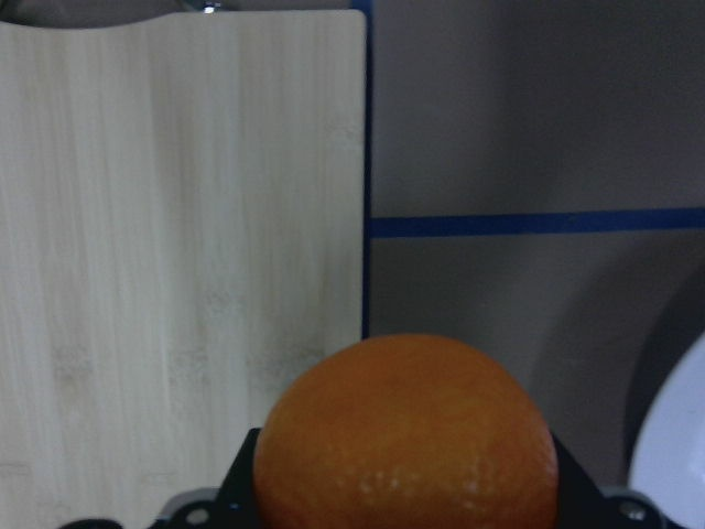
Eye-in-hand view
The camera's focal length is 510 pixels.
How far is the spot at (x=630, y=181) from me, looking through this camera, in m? About 0.243m.
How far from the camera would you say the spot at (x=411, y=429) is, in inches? Its depth is about 4.3in.
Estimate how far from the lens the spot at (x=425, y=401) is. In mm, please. That's 115mm.
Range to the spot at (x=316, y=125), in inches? Approximately 8.7in.
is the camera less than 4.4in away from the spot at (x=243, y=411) No.
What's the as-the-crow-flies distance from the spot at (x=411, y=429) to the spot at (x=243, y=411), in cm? Around 15.7cm.
